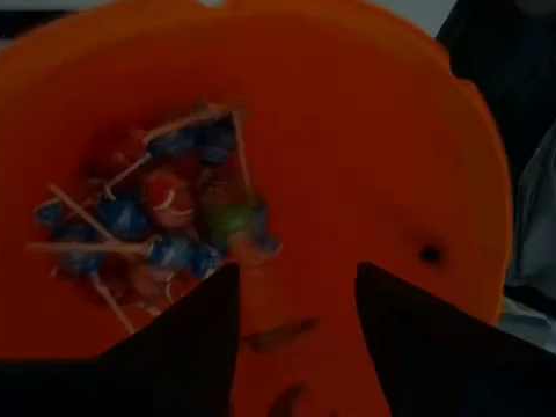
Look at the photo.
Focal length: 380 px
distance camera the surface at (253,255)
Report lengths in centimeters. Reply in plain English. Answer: Looking through the camera, the surface at (253,255) is about 21.4 centimeters away.
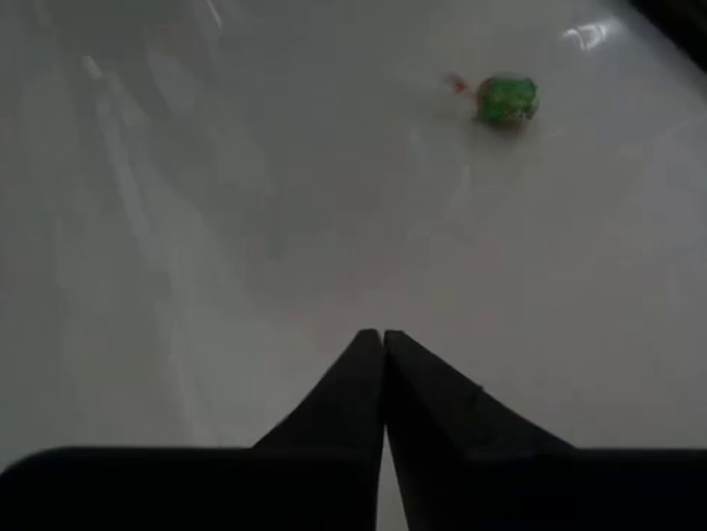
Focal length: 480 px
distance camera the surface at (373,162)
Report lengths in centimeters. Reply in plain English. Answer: Looking through the camera, the surface at (373,162) is about 27.4 centimeters away.
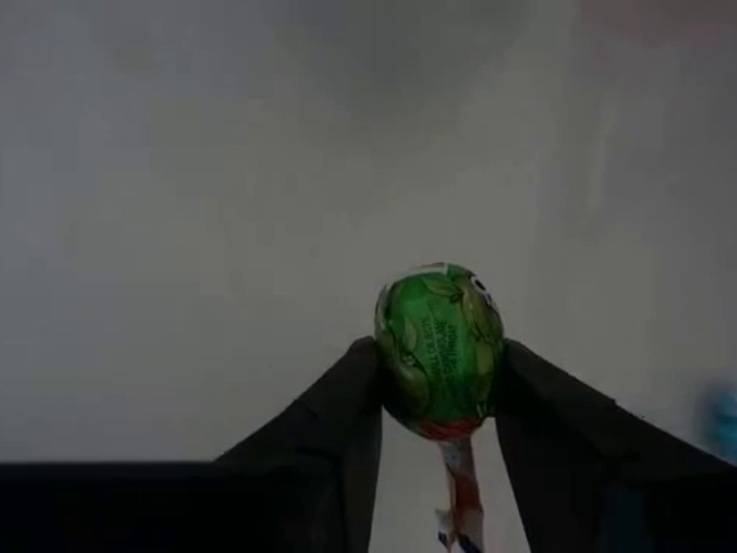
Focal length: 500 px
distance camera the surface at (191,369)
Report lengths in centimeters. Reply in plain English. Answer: Looking through the camera, the surface at (191,369) is about 26.3 centimeters away.
